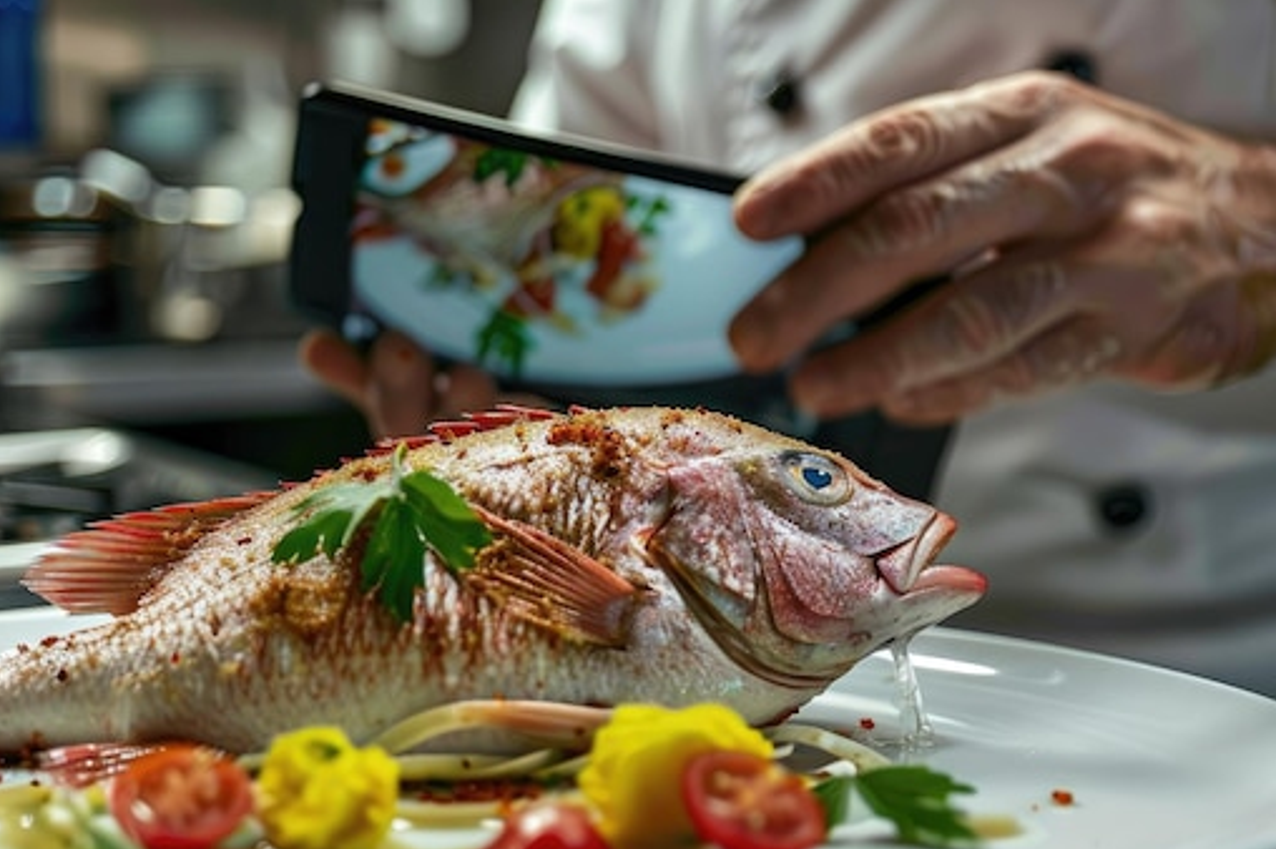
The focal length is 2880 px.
width of the smartphone at [516, 244] in scene: 6.6 centimetres
grip width for the green herb garnish at [393, 531]: 4.3 centimetres
